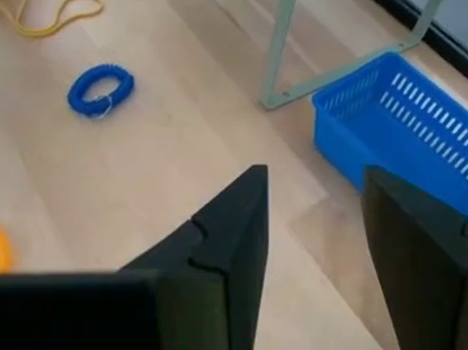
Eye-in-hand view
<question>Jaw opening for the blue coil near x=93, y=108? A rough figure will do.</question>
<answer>6 centimetres</answer>
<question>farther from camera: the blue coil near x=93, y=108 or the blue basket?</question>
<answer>The blue basket</answer>
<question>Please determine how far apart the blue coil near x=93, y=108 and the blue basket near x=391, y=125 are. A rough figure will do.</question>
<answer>27 centimetres</answer>
